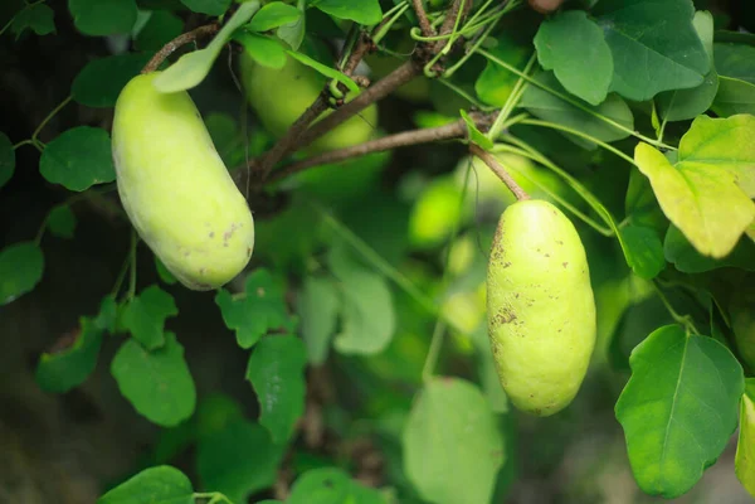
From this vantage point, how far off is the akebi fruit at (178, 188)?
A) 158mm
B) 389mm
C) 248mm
B)

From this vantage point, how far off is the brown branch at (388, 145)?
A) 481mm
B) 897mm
A)

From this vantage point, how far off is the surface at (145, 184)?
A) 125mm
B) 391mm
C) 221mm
B)

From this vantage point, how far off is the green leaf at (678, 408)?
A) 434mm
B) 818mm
A)

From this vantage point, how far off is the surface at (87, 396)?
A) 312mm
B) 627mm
B)

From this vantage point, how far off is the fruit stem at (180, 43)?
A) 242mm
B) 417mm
B)

